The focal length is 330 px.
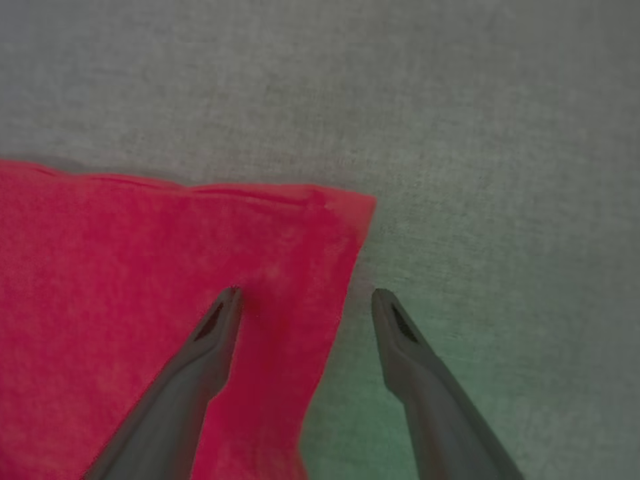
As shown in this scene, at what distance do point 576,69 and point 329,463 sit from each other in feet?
0.610

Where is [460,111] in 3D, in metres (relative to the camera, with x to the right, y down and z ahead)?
(0.055, -0.051, 0.133)

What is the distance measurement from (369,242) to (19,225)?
13.2cm

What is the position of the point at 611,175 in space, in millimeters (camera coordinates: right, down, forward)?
(116, -26, 134)

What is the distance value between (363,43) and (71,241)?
138 millimetres

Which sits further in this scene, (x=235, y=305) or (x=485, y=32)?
(x=485, y=32)

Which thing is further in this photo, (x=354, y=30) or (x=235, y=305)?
(x=354, y=30)

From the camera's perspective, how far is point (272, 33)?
0.134m

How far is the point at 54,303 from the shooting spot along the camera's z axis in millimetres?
115

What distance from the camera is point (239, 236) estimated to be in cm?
11.9

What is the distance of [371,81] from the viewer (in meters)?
0.133

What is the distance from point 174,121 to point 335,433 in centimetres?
13.3

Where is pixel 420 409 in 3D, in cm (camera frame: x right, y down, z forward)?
(2.1, 3.6, 7.0)

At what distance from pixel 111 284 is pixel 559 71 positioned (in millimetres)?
197

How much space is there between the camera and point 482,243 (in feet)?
0.419

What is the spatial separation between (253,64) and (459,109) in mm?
84

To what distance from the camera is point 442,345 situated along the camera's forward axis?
12.4 cm

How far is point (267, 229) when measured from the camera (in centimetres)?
11.9

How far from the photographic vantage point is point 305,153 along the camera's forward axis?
12.7 centimetres

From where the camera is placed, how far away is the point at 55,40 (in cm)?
12.9
